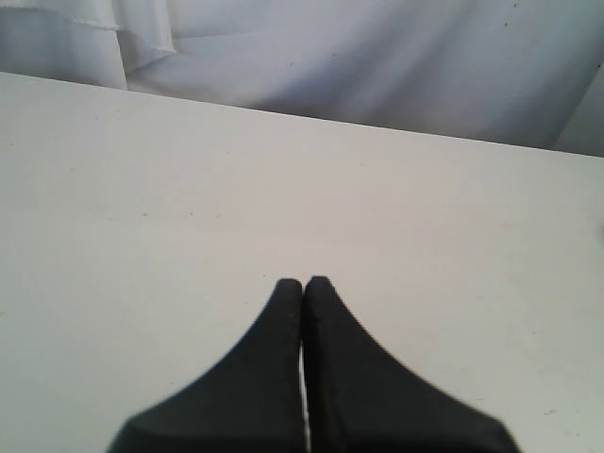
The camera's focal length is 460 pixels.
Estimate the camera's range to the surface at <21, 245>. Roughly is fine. around 15 in
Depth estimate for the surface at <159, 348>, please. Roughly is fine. around 13 in
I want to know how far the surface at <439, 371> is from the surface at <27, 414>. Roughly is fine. around 10 in
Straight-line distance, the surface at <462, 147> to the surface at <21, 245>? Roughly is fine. around 21 in
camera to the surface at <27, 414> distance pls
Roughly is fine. around 11 in
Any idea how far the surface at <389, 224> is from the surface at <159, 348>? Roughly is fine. around 10 in
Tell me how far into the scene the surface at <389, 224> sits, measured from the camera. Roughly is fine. around 19 in
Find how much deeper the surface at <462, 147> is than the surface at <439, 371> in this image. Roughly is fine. around 13 in
